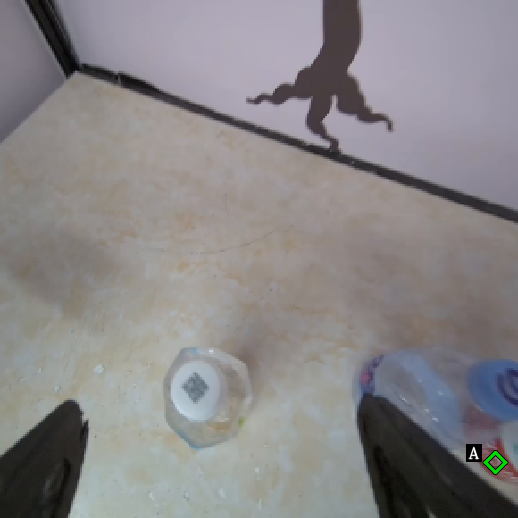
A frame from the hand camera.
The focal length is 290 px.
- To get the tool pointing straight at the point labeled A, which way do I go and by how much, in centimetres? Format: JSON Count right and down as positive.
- {"right_cm": 24.2, "down_cm": 18.6}
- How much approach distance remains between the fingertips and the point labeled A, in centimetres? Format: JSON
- {"estimate_cm": 9.1}
